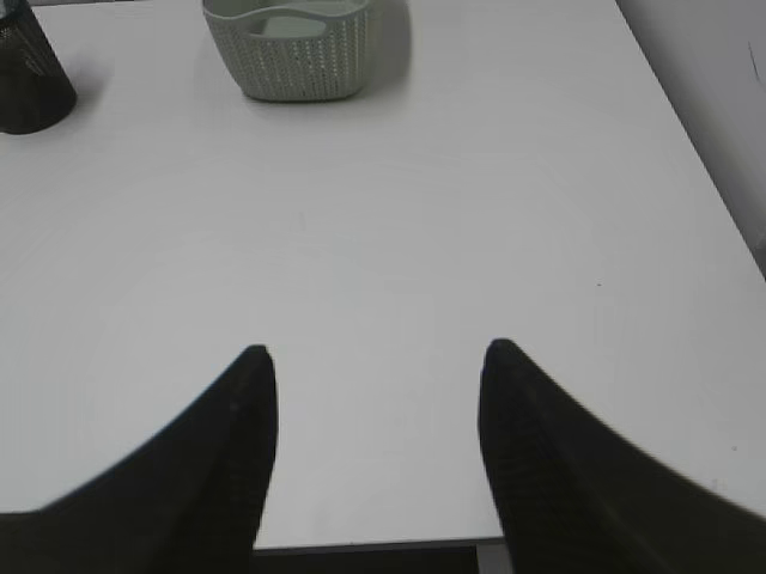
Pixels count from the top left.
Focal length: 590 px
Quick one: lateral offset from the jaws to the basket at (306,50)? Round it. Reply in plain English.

About 5 centimetres left, I think.

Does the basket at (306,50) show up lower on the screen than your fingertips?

No.

